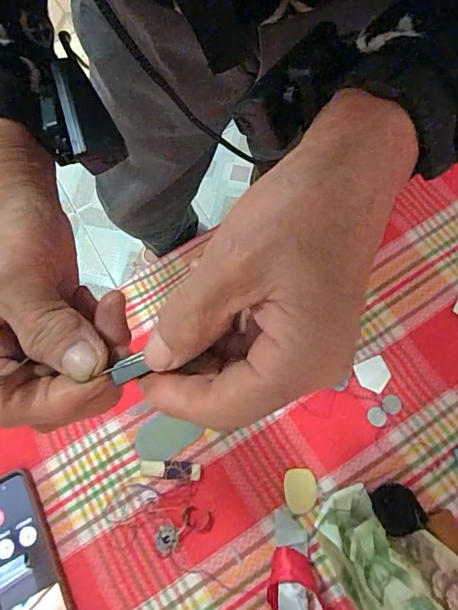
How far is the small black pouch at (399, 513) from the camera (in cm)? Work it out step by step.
Opposite edges: (384, 484), (411, 534)
Actual span: about 5.2 cm
Apparent span = sqrt((411 - 384)^2 + (534 - 484)^2) = 57 px
Focal length: about 450 px
Distance = focal length * actual span / apparent span = 450 * 5.2 / 57 = 41.1 cm
